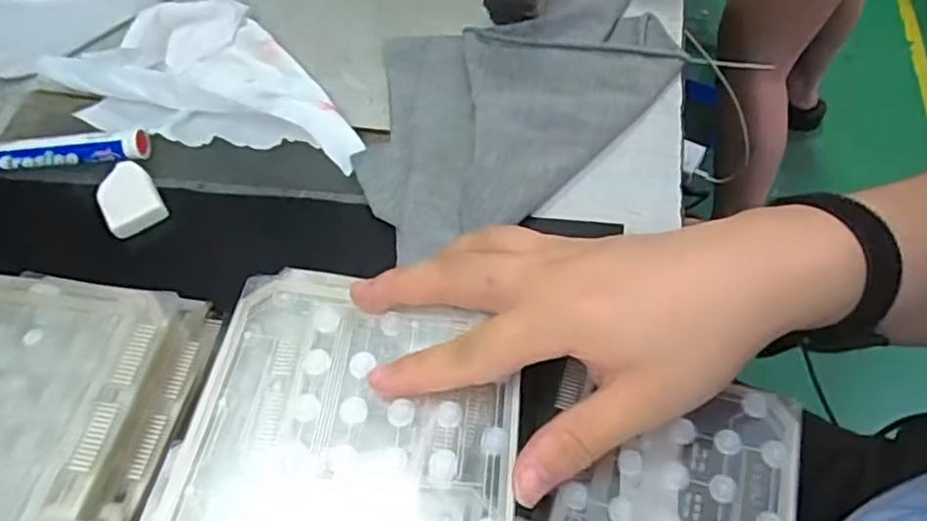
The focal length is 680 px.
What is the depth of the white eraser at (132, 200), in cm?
35.5
